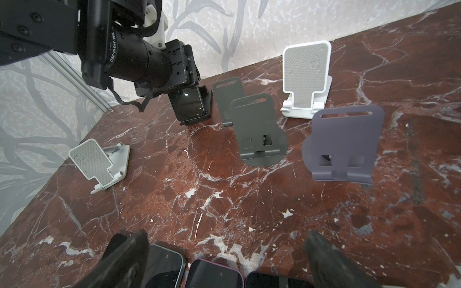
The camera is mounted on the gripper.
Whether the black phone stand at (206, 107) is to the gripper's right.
No

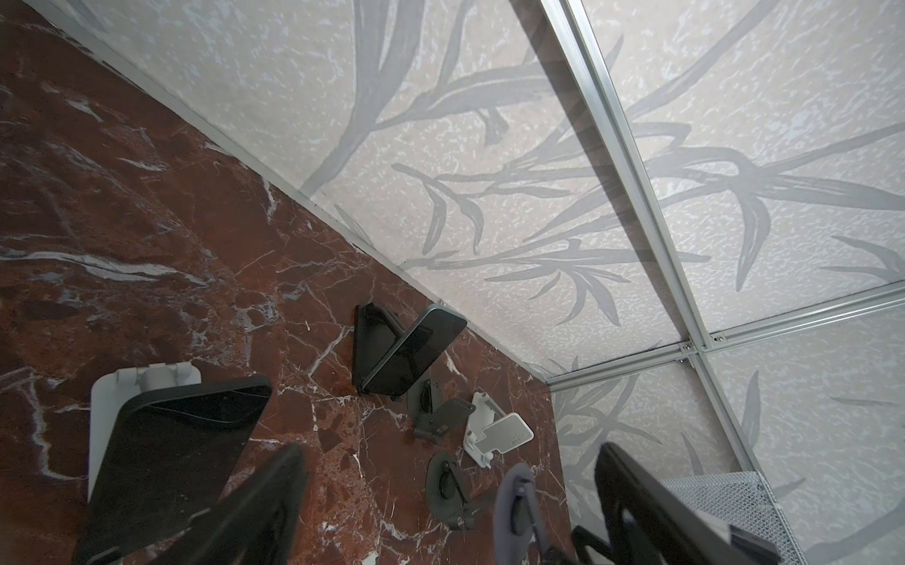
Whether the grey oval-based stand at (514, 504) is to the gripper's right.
Yes

